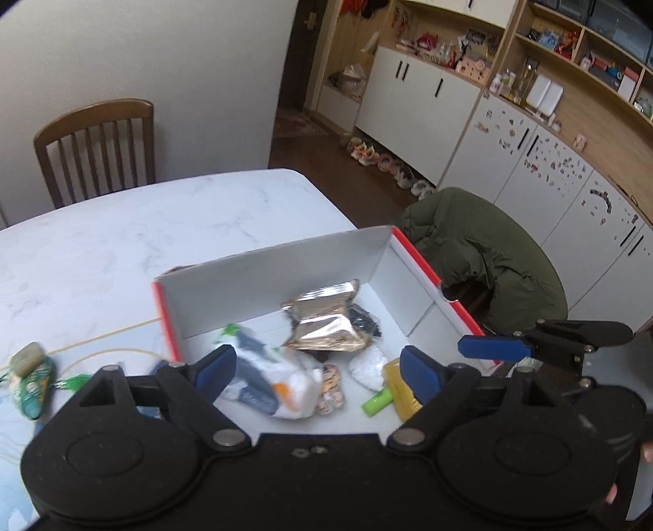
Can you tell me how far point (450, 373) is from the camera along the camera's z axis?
0.324 feet

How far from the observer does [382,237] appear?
36.2 cm

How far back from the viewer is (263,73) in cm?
99.8

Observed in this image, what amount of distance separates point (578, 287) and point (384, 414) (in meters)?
1.67

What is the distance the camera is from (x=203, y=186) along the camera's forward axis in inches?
19.91

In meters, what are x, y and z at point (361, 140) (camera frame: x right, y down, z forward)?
(0.345, -1.163, 2.348)

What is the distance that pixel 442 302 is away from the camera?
1.036ft

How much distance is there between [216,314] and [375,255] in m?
0.21

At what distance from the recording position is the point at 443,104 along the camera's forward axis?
1.64m

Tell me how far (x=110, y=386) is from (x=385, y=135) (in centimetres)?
246.6

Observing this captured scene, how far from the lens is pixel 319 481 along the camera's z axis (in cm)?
4.8

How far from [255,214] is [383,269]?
22.8cm

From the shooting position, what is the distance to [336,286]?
0.36m

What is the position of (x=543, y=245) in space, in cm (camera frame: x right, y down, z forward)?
(127.7, -19.3, 139.3)

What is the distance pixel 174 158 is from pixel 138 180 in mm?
197

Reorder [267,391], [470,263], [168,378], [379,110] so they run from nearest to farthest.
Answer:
[168,378]
[267,391]
[470,263]
[379,110]

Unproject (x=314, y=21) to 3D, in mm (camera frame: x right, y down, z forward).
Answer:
(-52, -2387, 2072)

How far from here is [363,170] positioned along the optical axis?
88.28 inches

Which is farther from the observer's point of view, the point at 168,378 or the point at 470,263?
the point at 470,263

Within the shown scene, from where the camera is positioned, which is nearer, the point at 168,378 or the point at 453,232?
the point at 168,378

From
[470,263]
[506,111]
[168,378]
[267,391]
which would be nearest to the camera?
[168,378]

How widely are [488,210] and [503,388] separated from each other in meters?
0.70

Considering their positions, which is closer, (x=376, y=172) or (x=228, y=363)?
(x=228, y=363)
